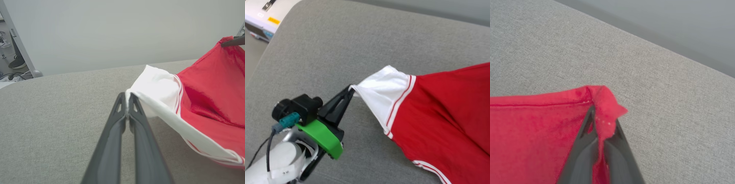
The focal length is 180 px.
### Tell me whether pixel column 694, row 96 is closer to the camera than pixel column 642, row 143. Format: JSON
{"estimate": false}

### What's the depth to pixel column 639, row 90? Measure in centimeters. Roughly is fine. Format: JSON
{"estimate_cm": 25}

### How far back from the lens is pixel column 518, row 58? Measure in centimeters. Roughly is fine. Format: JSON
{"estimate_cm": 23}

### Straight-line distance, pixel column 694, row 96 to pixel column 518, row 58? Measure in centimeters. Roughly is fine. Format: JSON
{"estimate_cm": 25}

